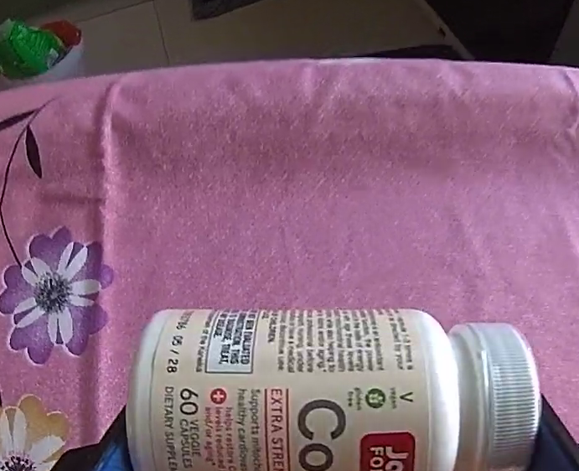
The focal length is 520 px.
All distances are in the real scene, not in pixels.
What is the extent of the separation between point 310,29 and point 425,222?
1.261 metres

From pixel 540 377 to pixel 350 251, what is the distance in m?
0.103

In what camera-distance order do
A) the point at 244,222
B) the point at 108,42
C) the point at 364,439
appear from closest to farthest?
the point at 364,439, the point at 244,222, the point at 108,42

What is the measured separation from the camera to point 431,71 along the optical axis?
259 mm

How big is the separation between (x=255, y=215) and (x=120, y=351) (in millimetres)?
88

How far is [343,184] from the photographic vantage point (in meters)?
0.248

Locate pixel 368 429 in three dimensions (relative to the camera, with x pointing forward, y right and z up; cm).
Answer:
(9.0, 1.4, -3.6)

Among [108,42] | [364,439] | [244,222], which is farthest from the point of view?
[108,42]

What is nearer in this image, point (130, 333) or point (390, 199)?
point (130, 333)

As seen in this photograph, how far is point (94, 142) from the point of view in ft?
0.805

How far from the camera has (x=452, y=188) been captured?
248 mm

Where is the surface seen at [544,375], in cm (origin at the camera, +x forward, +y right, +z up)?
(19.9, 11.0, -6.1)

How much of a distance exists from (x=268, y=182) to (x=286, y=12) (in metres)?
1.315

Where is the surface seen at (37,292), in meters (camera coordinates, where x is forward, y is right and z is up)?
(0.225, -0.121, -0.025)

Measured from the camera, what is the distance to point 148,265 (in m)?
0.230

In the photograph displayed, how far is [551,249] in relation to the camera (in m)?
0.230

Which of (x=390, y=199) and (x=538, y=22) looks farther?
(x=538, y=22)

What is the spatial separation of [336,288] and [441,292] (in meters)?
0.047

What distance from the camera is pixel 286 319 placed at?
106mm

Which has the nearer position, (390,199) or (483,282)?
(483,282)

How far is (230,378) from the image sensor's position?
0.095 meters

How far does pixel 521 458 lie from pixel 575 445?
13 mm

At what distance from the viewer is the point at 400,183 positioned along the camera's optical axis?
248mm
